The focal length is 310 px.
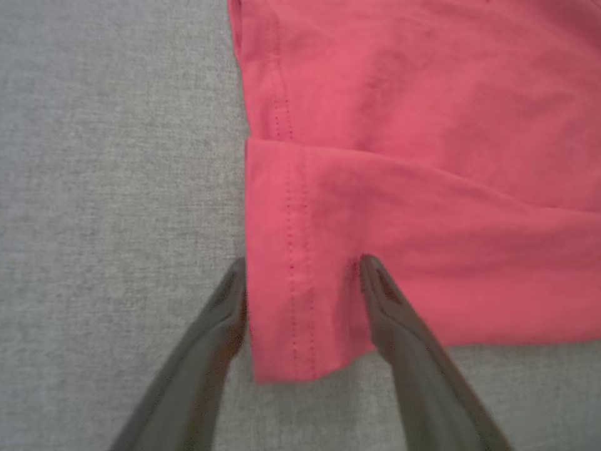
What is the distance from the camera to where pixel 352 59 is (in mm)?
142

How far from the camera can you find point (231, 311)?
82 millimetres

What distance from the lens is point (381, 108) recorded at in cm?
13.7

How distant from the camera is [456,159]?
0.136m

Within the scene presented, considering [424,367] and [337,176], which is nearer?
[424,367]

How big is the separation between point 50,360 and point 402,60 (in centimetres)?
18.6

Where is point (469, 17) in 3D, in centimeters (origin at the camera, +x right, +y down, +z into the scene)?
(9.8, -12.2, 17.7)

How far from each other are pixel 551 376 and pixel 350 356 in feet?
0.323

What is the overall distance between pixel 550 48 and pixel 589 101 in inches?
1.59

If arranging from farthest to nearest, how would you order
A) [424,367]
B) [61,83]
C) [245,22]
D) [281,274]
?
[245,22]
[61,83]
[281,274]
[424,367]

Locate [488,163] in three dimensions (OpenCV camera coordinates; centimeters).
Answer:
(8.8, -2.9, 14.2)

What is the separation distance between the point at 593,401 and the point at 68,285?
0.724 ft

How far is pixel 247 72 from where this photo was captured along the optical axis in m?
0.131

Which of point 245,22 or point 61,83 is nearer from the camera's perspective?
point 61,83

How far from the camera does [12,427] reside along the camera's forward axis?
85 millimetres

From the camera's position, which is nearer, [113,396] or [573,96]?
[113,396]

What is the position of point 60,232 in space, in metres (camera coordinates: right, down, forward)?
(-0.080, 0.002, 0.101)

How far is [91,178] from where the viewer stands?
0.108m

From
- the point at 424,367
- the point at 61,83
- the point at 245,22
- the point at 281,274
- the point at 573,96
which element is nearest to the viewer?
the point at 424,367

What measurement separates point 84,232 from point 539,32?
268mm

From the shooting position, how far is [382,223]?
11.5cm

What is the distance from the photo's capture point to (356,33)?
5.91 inches

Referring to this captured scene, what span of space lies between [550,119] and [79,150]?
0.729 ft
